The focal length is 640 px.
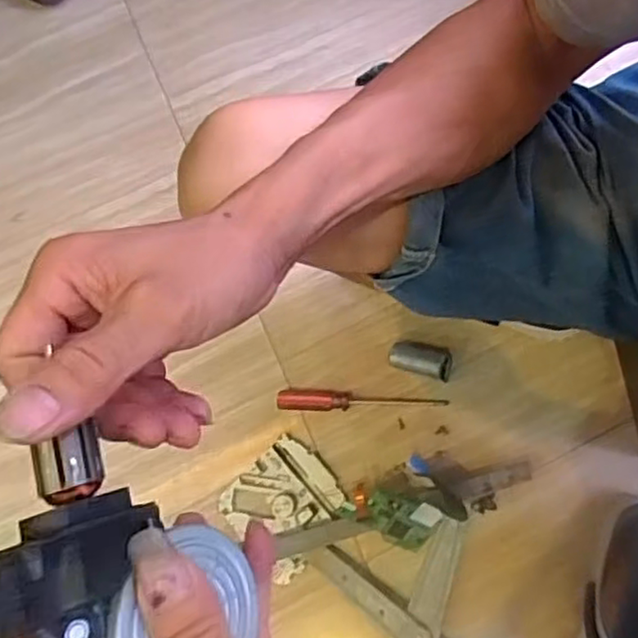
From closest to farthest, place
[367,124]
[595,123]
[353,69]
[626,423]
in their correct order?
[367,124], [595,123], [626,423], [353,69]

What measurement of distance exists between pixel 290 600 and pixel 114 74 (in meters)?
0.707

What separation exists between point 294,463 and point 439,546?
0.183 meters

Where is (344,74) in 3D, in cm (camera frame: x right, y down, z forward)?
(3.6, -33.7, 85.3)

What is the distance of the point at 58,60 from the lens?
3.036 feet

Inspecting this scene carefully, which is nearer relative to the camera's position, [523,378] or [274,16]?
[523,378]

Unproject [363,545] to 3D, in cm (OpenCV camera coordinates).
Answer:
(5.2, 23.9, 72.2)

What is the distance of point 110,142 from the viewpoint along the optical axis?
0.889 meters

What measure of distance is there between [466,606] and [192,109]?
691 mm

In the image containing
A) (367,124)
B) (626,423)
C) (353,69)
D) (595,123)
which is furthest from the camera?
(353,69)

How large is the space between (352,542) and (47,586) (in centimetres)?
53.3

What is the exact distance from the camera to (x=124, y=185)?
0.879 metres

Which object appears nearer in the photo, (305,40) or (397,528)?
(397,528)

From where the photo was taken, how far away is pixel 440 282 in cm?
46.2

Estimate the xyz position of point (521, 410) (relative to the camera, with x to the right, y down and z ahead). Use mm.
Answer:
(236, 104, 735)

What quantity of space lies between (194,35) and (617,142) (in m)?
0.693

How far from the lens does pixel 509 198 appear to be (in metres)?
0.393

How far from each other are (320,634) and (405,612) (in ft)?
0.316

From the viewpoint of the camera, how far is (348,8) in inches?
34.11

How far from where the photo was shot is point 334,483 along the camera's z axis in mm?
748

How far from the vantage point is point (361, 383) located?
77.5 cm

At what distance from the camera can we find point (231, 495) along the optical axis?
0.771 m

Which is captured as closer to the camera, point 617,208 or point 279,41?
point 617,208
